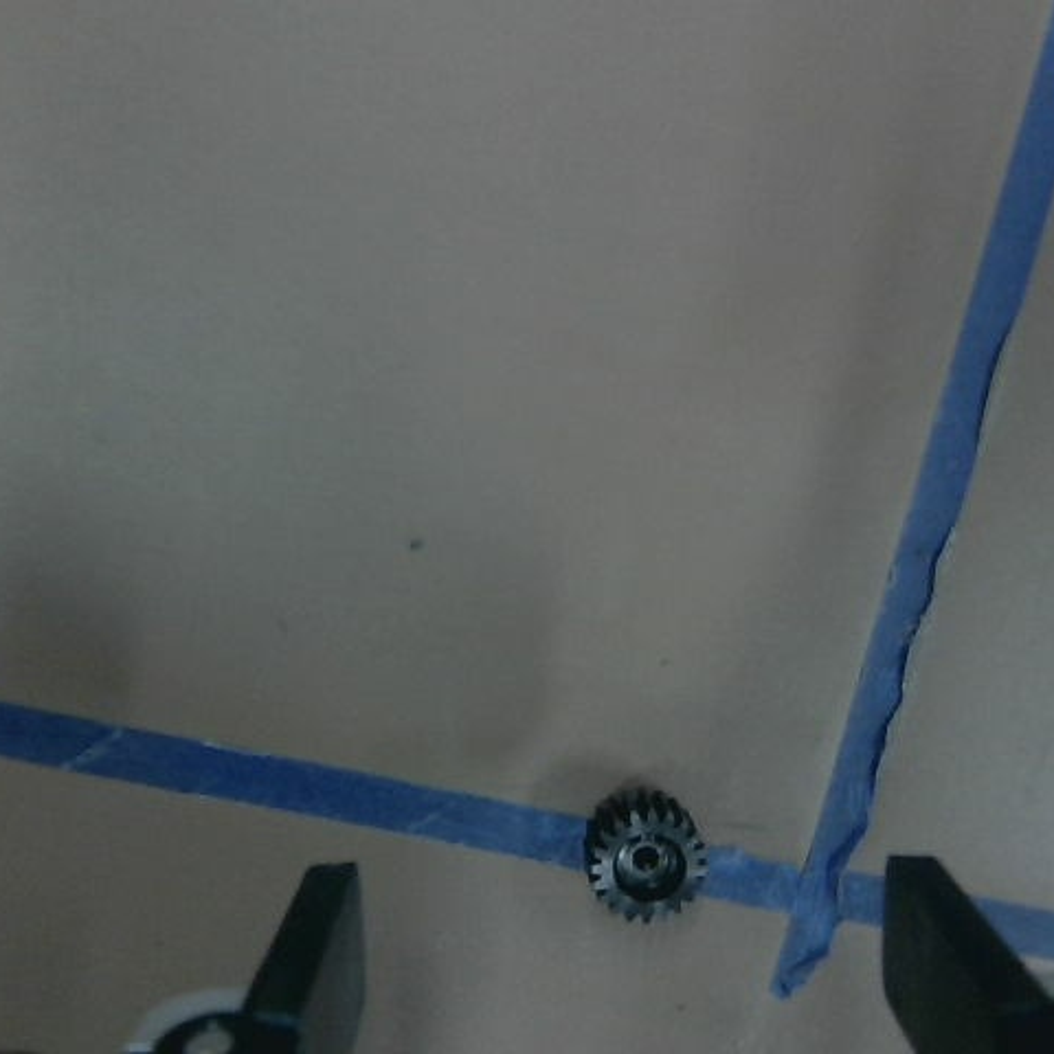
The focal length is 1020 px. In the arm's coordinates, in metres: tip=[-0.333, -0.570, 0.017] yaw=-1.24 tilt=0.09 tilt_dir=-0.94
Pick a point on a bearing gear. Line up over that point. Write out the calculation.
Bearing gear: pixel (646, 855)
Going straight down, the gripper lands at: (593, 824)
Offset right in the image ≈ 0.009 m
Offset up in the image ≈ -0.006 m
Image right, in the arm's axes = (cos(yaw), sin(yaw)) = (cos(-1.24), sin(-1.24)) = (0.325, -0.946)
Image up, in the arm's axes = (-sin(yaw), cos(yaw)) = (0.946, 0.325)
Move = offset right × image right + offset up × image up = 0.009 × (0.325, -0.946) + (-0.006) × (0.946, 0.325) = (-0.003, -0.010) m
New position = tip + move = (-0.333, -0.570) + (-0.003, -0.010) = (-0.336, -0.580) m
Length of the move = √((-0.003)² + (-0.010)²) = 0.010 m
Lined up before the move (within 0.02 m)? 0.010 < 0.02, so yes
